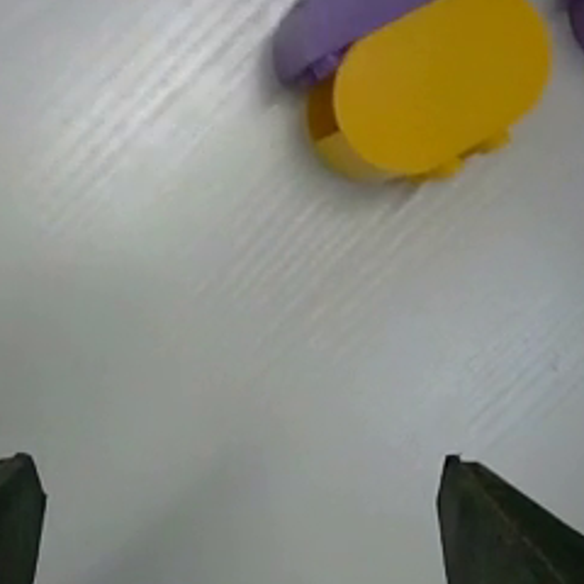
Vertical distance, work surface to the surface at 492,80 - 2.9 cm
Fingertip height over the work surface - 12.5 cm
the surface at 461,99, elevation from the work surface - 2.9 cm
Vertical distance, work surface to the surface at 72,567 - 0.0 cm
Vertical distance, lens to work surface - 27.0 cm
